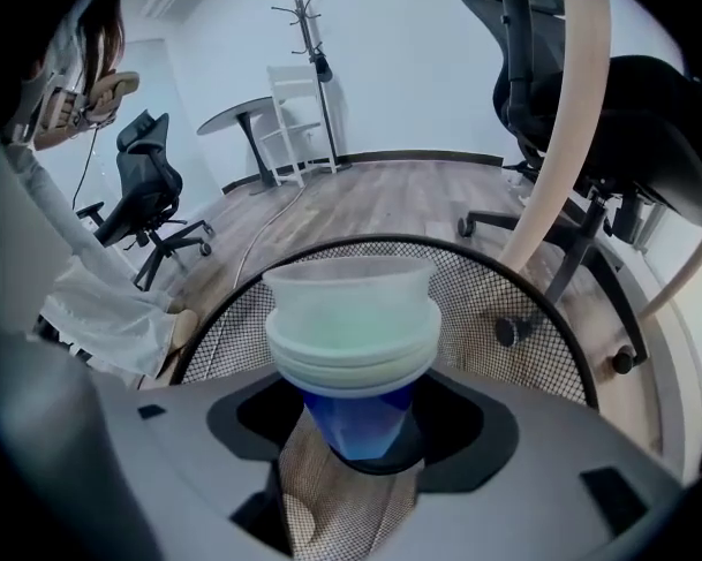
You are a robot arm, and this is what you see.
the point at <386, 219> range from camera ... 67.7 centimetres.
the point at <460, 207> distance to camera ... 67.2 centimetres.
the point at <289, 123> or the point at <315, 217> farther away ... The point at <289, 123>.
